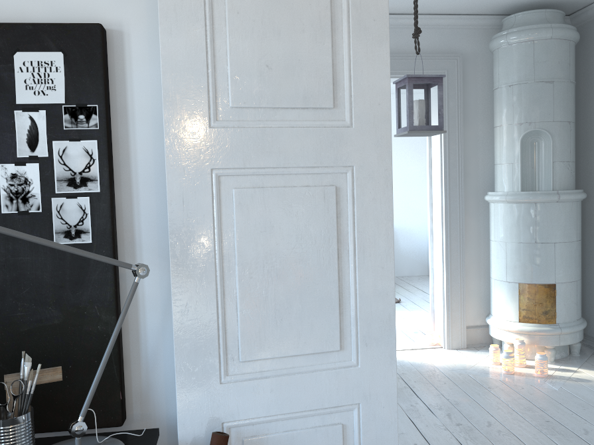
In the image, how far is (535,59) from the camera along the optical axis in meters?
4.46

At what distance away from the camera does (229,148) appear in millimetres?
1637

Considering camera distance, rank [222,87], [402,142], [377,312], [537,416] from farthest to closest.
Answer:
[402,142], [537,416], [377,312], [222,87]

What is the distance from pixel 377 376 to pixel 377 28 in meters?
1.05

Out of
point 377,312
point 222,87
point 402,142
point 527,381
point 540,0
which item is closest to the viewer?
point 222,87

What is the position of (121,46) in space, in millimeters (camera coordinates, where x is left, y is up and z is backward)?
(514, 514, -1736)

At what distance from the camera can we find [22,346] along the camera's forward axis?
1.69 metres

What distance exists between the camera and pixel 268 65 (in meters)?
1.66

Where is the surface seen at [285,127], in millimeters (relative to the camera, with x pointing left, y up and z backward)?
(34, 272, -1680)

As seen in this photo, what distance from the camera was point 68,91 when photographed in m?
1.67

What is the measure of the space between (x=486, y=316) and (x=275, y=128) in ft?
12.6

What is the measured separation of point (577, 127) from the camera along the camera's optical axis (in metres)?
5.04

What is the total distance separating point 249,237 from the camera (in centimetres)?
166

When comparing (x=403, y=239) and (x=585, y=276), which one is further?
(x=403, y=239)

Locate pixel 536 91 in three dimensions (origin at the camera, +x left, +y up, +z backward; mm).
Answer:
(-1834, 1001, -4470)

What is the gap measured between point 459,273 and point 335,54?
3.64 metres

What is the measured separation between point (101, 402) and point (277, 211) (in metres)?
0.76

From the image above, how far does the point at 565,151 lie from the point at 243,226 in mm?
3658

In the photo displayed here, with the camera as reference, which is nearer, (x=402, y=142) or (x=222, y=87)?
(x=222, y=87)

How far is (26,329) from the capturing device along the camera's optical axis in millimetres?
1694

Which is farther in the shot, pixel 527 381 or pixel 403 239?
pixel 403 239

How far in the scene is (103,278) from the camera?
171 centimetres

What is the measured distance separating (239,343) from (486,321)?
370cm
